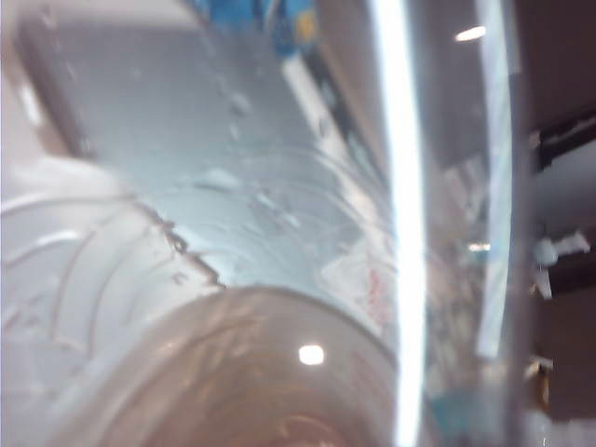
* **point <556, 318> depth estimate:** 518 mm
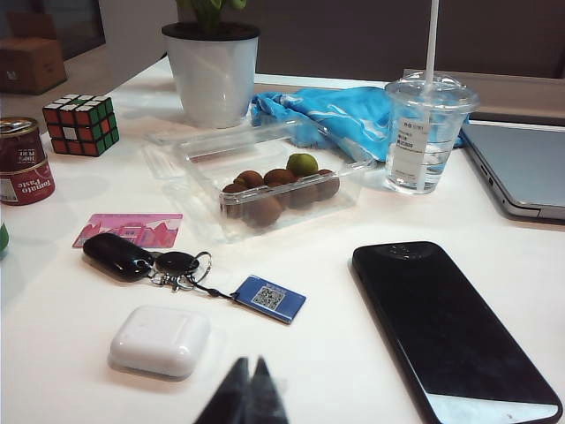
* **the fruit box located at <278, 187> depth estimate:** 337 mm
